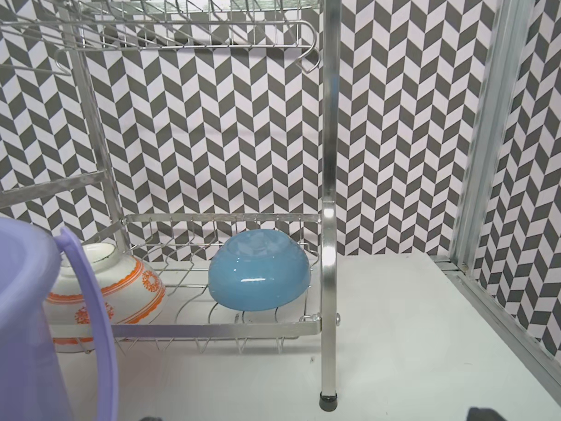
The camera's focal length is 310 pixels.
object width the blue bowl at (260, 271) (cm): 10.4
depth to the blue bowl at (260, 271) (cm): 30.1
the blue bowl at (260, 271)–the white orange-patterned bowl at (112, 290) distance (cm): 12.9
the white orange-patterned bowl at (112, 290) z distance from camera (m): 0.265
